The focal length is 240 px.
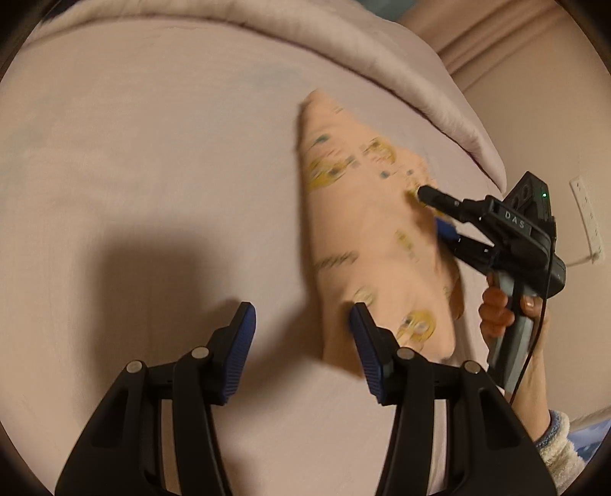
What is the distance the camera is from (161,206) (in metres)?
0.119

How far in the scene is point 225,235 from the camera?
5.32 inches

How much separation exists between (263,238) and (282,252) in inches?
0.59

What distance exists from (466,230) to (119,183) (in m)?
0.441

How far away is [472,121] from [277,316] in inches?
29.20

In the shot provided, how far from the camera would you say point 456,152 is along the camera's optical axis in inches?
17.90

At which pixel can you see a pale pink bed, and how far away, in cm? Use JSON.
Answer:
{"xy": [145, 160], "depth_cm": 11.9}

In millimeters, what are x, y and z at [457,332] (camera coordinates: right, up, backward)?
(182, -101, -229)

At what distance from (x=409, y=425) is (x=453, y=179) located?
0.450 metres

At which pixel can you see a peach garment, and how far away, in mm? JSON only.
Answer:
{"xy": [374, 244], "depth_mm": 147}

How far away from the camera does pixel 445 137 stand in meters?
0.447

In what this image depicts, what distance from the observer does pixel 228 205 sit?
142 millimetres

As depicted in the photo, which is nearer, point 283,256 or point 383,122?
point 283,256

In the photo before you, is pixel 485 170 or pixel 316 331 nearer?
pixel 316 331

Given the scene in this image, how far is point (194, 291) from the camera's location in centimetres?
11.7

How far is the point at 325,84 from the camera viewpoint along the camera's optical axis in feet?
0.838

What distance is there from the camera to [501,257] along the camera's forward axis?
0.575 feet

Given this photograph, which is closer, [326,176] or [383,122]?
[326,176]

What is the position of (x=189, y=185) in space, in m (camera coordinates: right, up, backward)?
(-0.074, 0.041, -0.132)
